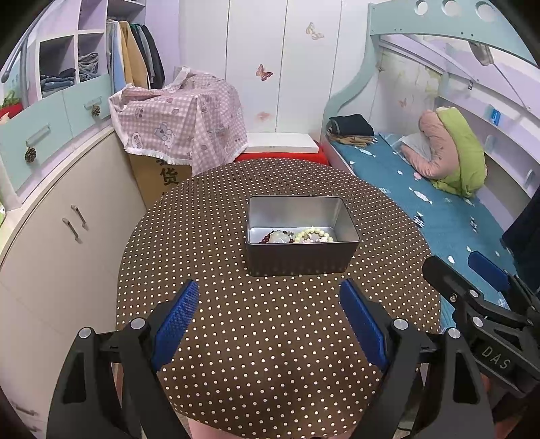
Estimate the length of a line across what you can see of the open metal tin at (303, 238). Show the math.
Real size ≈ 11.8 cm
Edge pixels: (303, 195), (303, 275)
Apparent size = 275 - 195 = 80 px
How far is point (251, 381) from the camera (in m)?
0.184
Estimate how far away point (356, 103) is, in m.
1.403
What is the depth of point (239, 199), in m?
0.411
